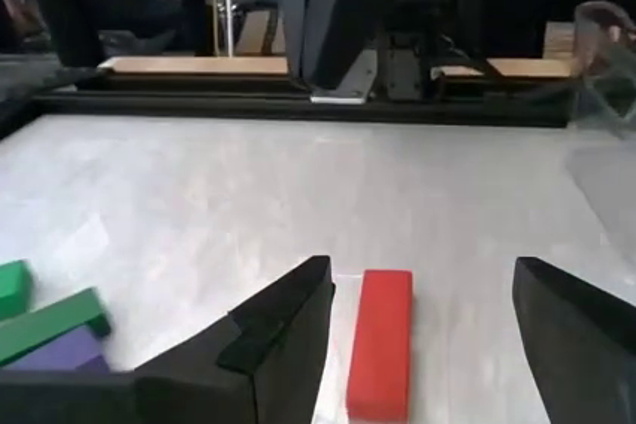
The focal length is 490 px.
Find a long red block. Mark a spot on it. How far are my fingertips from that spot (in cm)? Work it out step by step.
Where the fingertips would meet: pixel (410, 280), depth ≈ 11.0 cm
Long red block: pixel (379, 344), depth ≈ 21.8 cm
Forward = object depth − fingertip depth = 21.8 − 11.0 = 10.8 cm
Right of the fingertips ≈ -0.4 cm
Down from the fingertips ≈ 4.8 cm
Total distance = √(forward² + right² + down²) = √(10.8² + (-0.4)² + 4.8²) = 11.8 cm
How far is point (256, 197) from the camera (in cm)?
34.2
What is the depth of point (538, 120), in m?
0.409
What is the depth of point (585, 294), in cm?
8.3
